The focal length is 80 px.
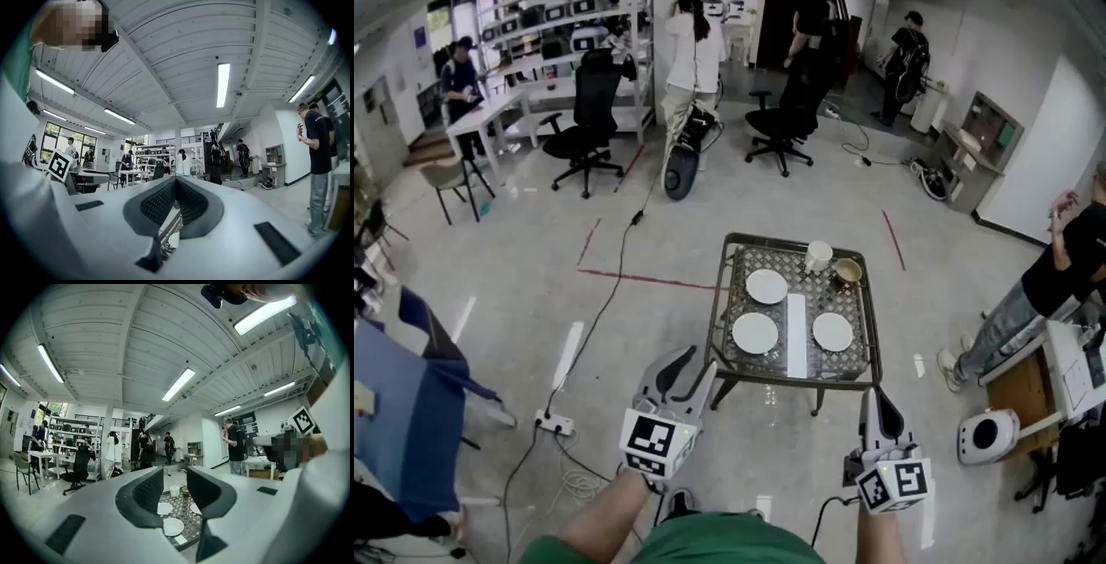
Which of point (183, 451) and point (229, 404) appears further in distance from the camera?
point (183, 451)

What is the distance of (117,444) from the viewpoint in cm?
180.3

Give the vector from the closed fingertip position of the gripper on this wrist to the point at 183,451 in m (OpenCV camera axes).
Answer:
(0.580, 1.378, 4.420)

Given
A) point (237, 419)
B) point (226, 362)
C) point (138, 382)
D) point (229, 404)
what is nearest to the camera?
point (226, 362)

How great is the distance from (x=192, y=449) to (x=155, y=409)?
2.582 metres

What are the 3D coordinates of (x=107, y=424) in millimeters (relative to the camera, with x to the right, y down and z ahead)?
(-2376, -36, 2510)

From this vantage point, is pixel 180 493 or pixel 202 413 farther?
pixel 202 413

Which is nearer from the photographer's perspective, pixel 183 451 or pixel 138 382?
pixel 138 382

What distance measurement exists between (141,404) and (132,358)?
6.999ft

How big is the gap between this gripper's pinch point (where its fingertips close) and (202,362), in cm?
214.1

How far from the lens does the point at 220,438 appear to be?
4.214 m

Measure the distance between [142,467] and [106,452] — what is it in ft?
4.507

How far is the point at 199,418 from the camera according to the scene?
3821mm

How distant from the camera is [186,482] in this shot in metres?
2.323

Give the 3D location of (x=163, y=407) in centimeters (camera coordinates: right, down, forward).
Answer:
(-45.2, -85.2, 373.0)

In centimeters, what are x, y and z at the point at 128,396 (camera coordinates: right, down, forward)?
(-165.3, -106.9, 274.4)

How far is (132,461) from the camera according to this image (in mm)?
4244

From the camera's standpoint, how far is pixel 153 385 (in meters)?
2.279

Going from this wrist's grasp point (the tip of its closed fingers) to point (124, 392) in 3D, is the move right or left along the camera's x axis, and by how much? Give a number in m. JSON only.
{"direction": "left", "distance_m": 1.644}

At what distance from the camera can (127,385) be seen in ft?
7.092

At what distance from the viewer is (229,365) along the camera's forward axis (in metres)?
1.412

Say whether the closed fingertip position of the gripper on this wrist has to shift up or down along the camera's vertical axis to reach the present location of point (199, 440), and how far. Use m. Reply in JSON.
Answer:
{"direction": "down", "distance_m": 0.638}

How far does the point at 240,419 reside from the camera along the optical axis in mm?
4220

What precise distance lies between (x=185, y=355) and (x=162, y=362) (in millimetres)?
521

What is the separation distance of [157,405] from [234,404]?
11.142 feet

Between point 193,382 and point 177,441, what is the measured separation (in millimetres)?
3727

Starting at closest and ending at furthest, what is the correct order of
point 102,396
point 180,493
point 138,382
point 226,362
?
point 180,493 → point 226,362 → point 138,382 → point 102,396
